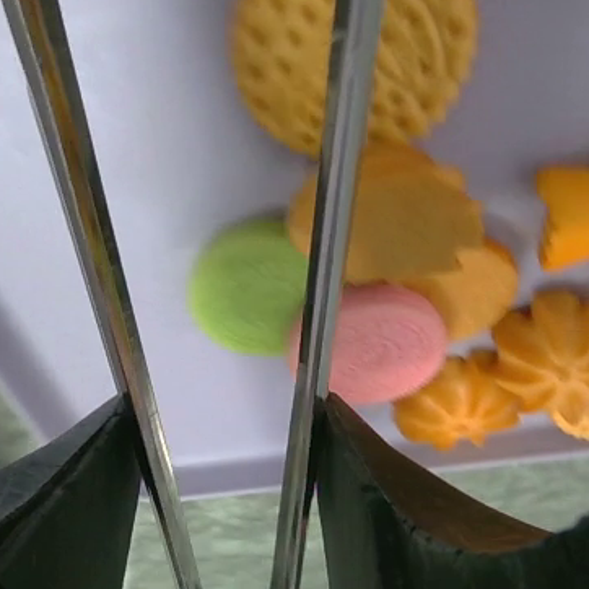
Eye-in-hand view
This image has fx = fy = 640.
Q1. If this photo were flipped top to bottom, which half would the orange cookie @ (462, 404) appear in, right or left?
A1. right

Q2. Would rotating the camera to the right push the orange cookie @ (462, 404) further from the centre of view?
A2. no

